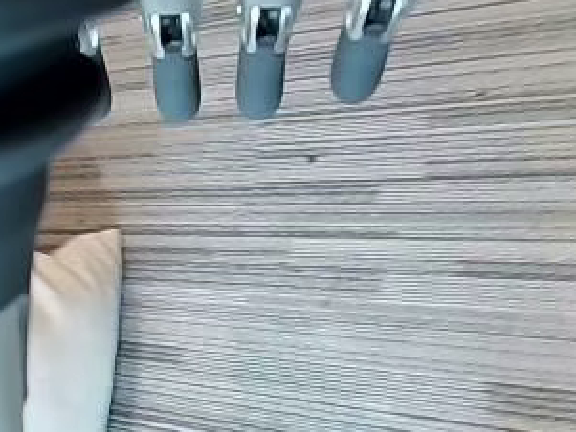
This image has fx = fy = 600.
<question>Determine whether the point at (x=6, y=352) or the point at (x=131, y=167) is closer to the camera. Use a full sentence.</question>
<answer>Comparing the point at (x=6, y=352) with the point at (x=131, y=167), the nearer to the camera is the point at (x=6, y=352).</answer>
<question>Work out how far the point at (x=565, y=159) is from the camera's viewpoint. A rough figure will do. Use a full sentence.</question>
<answer>The distance from the camera to the point at (x=565, y=159) comes out to 0.63 metres.</answer>
<question>What's the extra depth of the point at (x=96, y=260) beyond the point at (x=487, y=257)? A rough figure will do. Use a full sentence.</question>
<answer>The camera's distance to the point at (x=96, y=260) is greater than its distance to the point at (x=487, y=257) by 0.10 metres.</answer>
<question>Say the depth of the point at (x=58, y=232). A rough figure will do. Use a full sentence.</question>
<answer>The depth of the point at (x=58, y=232) is 0.77 metres.</answer>
